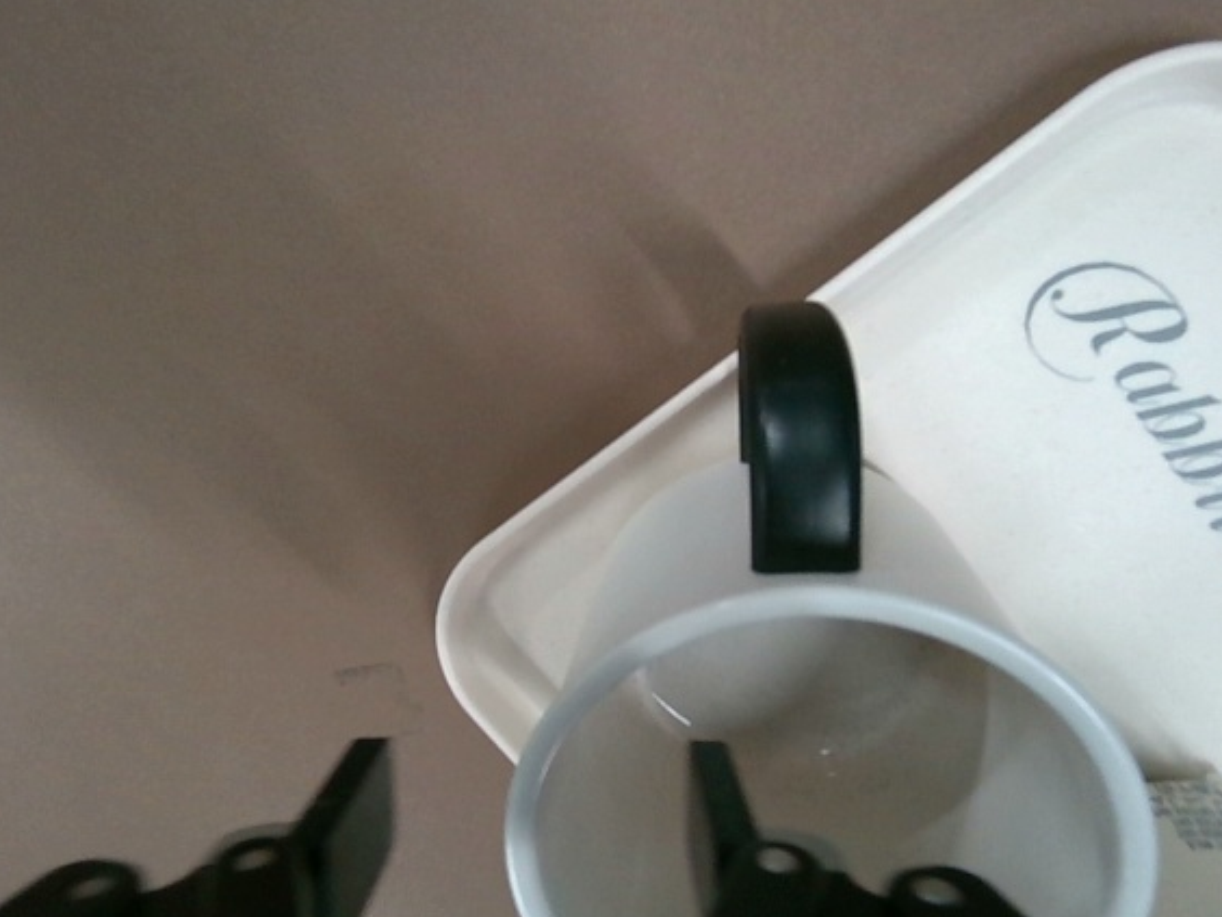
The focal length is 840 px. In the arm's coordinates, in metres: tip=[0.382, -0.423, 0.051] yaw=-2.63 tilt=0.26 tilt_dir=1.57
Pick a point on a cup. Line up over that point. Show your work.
Cup: at (898, 731)
Going straight down, the gripper lands at: (574, 677)
Offset right in the image ≈ 0.080 m
Offset up in the image ≈ -0.009 m
Image right, in the arm's axes = (cos(yaw), sin(yaw)) = (cos(-2.63), sin(-2.63)) = (-0.872, -0.490)
Image up, in the arm's axes = (-sin(yaw), cos(yaw)) = (0.490, -0.872)
Move = offset right · image right + offset up · image up = 0.080 · (-0.872, -0.490) + (-0.009) · (0.490, -0.872) = (-0.074, -0.031) m
Goal = tip + move = (0.382, -0.423) + (-0.074, -0.031) = (0.308, -0.454) m
Length of the move = √((-0.074)² + (-0.031)²) = 0.080 m
Lined up before moving (within 0.02 m)? 0.080 ≥ 0.02, so no
